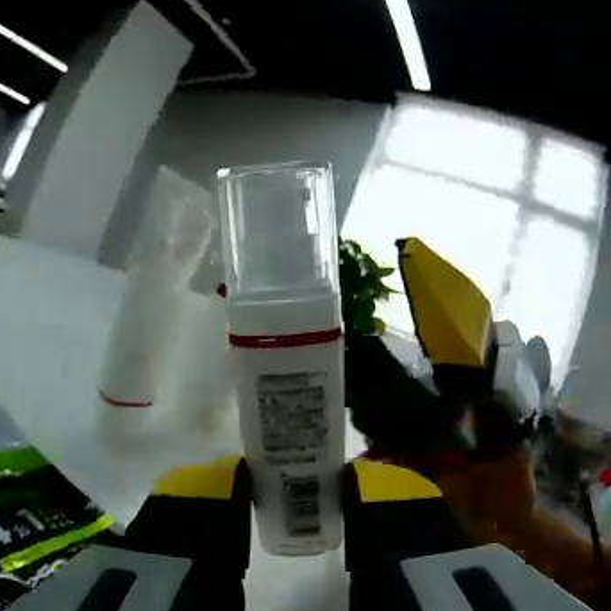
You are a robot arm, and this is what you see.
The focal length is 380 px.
To tow the white tube toward the nearer side edge of the picture, do you pull it right?
[A] no [B] yes
[A] no
Looking at a transparency of this image from its reverse side, is the white tube to the left or right?
[A] right [B] left
[A] right
For the white tube and the white foam pump bottle located at x=283, y=372 to be equally far from the camera by moving only the white foam pump bottle located at x=283, y=372, should the white foam pump bottle located at x=283, y=372 go toward the camera or away from the camera?
[A] away from the camera [B] toward the camera
[A] away from the camera
When rendering a z-buffer whose values increase with distance from the camera, which has the smaller value, the white tube or the white foam pump bottle located at x=283, y=372?
[A] the white tube [B] the white foam pump bottle
[B] the white foam pump bottle
